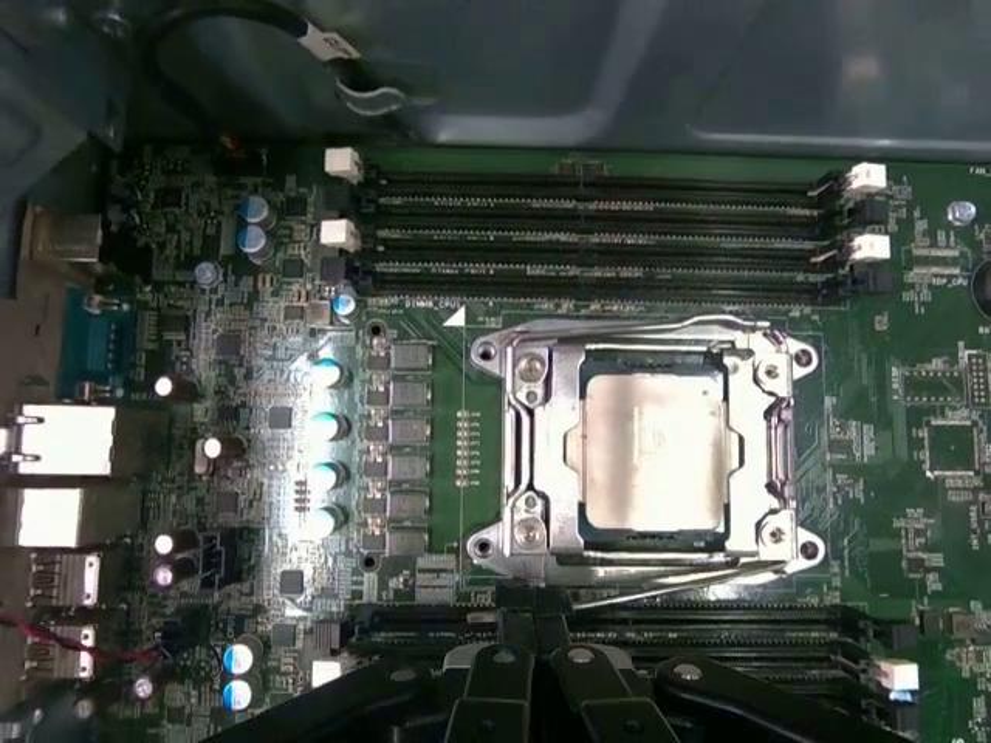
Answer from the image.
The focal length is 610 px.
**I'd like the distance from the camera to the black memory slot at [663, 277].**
18.4 centimeters or so.

